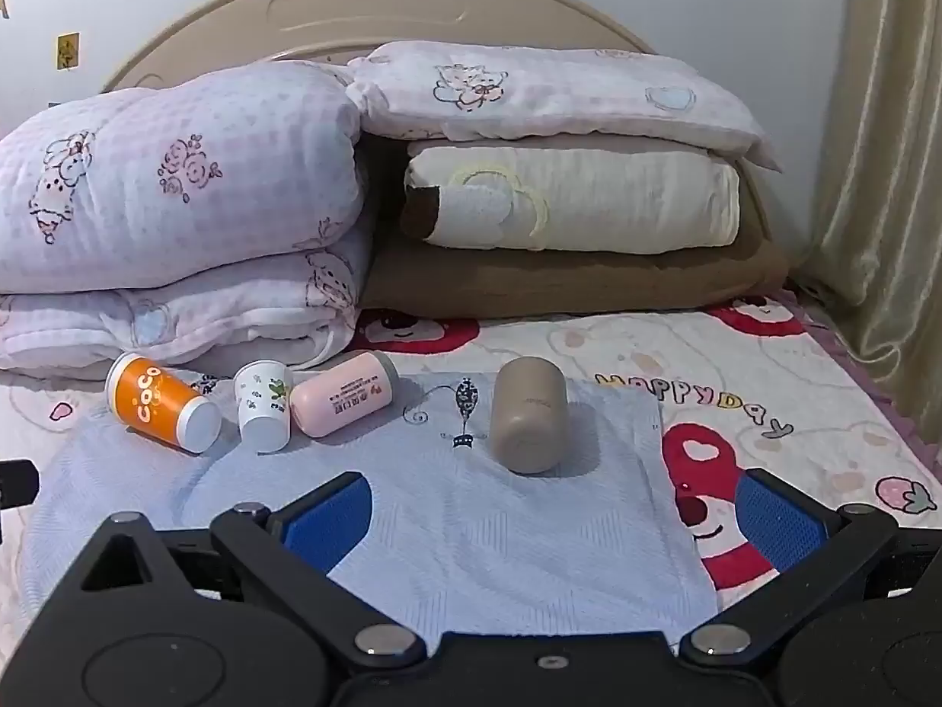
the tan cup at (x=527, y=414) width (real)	0.08 metres
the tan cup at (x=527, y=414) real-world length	0.12 metres
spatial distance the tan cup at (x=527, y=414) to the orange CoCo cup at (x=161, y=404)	0.38 metres
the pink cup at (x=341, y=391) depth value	0.55 metres
